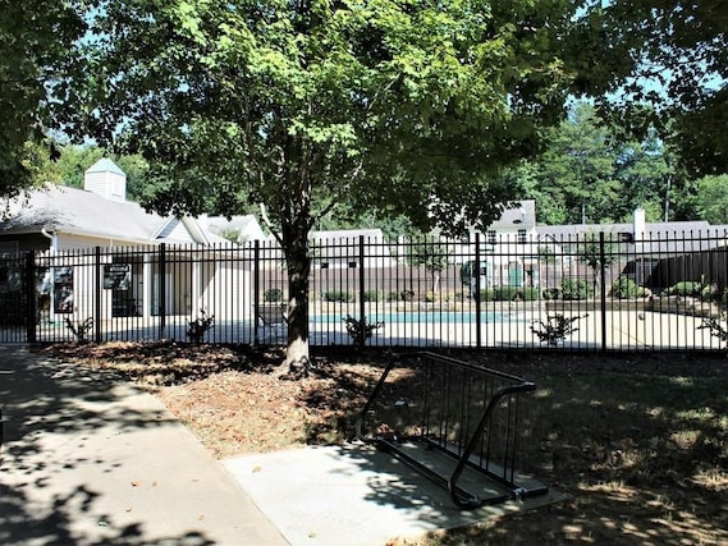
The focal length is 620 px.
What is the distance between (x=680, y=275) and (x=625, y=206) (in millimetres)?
48498

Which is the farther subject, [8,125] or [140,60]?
[140,60]

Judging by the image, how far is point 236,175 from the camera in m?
8.01

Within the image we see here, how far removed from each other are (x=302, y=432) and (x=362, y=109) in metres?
3.33

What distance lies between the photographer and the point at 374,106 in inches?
242

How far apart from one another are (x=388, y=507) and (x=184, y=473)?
1.75m

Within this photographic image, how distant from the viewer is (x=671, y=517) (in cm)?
416

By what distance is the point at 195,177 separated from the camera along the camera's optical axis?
325 inches

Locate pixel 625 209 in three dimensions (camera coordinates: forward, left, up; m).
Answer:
(78.97, -33.12, 8.13)

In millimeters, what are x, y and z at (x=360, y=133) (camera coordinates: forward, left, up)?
(6301, 40, 1423)

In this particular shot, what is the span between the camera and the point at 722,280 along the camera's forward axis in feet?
87.8

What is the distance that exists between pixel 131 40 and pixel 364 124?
3176 millimetres

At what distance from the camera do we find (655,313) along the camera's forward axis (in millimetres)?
23001

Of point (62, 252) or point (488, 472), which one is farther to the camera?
point (62, 252)

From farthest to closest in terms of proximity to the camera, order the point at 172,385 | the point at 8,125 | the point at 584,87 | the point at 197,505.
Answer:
1. the point at 172,385
2. the point at 584,87
3. the point at 8,125
4. the point at 197,505

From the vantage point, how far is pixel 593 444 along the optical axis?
18.9 ft

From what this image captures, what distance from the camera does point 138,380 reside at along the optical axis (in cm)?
865

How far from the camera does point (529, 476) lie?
5.01m

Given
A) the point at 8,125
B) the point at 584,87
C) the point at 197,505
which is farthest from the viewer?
the point at 584,87

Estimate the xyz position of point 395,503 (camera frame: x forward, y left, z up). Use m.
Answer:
(4.38, -0.23, -1.63)

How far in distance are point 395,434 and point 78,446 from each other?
2968 mm

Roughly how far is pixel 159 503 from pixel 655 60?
20.6 ft

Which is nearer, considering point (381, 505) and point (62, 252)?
point (381, 505)
